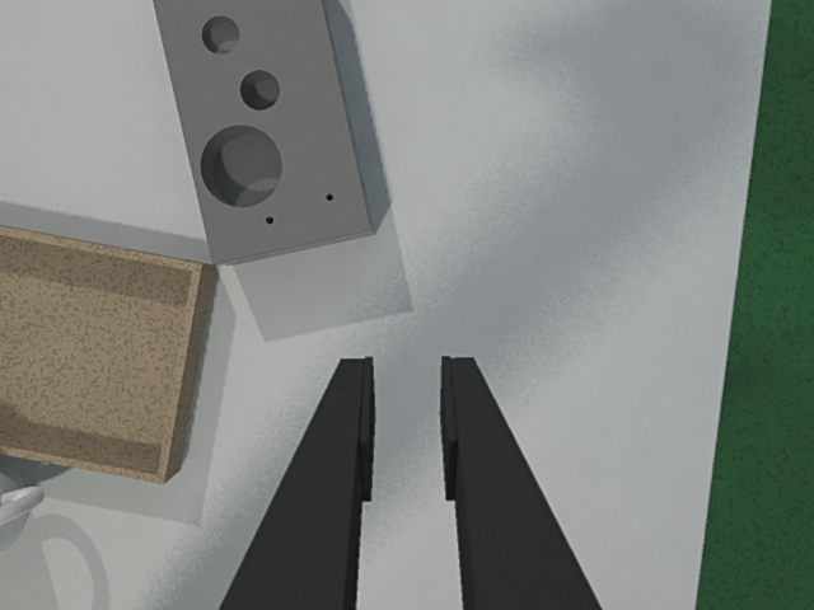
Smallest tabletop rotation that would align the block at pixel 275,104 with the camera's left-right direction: 78°
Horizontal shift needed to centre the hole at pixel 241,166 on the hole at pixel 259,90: 0.05 m
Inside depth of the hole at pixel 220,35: 0.01 m
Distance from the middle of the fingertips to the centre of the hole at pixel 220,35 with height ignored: 0.20 m
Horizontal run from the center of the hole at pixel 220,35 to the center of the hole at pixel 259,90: 0.04 m
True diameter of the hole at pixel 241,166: 0.05 m
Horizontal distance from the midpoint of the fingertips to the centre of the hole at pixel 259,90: 0.16 m
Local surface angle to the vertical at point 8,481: 0°
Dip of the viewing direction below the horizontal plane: 87°
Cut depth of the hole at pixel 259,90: 0.02 m
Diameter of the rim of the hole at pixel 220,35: 0.02 m
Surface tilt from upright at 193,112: 90°
